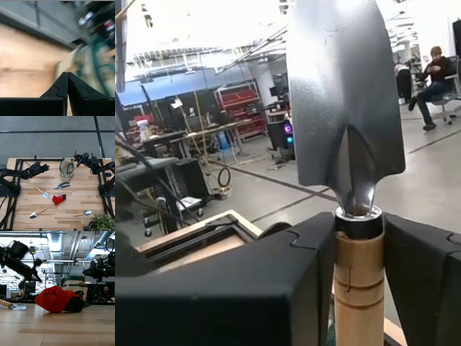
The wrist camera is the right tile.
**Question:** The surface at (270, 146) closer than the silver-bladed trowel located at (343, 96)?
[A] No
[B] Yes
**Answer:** A

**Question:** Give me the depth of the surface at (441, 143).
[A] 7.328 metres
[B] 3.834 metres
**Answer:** B

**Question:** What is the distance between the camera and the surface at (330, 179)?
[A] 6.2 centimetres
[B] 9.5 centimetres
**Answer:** B

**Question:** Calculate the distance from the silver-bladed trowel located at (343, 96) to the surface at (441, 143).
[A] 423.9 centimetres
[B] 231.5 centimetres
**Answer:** A

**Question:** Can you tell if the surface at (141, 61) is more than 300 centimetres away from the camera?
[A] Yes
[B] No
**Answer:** A

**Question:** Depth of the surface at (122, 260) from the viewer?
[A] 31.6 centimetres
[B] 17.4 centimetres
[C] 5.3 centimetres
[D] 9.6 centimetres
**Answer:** A

